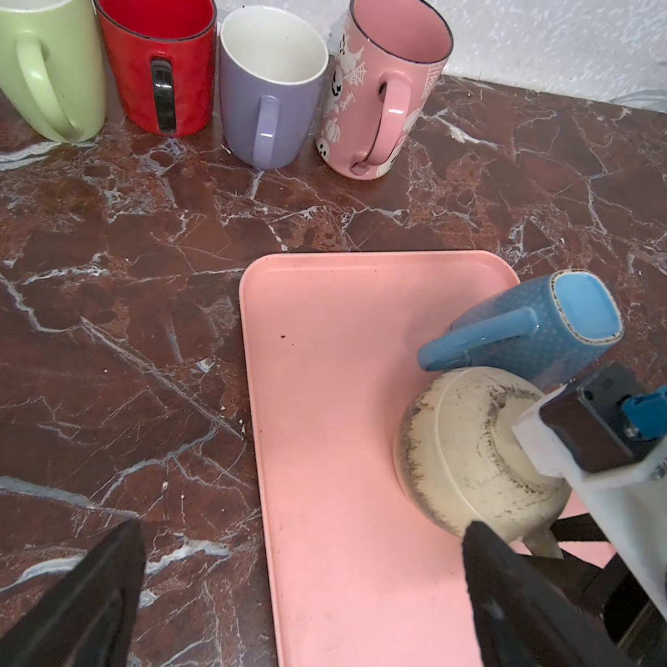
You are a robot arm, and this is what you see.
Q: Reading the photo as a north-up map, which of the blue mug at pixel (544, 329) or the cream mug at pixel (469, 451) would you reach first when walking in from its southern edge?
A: the cream mug
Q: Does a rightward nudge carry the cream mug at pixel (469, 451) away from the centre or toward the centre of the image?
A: away from the centre
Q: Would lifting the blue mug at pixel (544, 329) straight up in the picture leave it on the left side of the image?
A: no
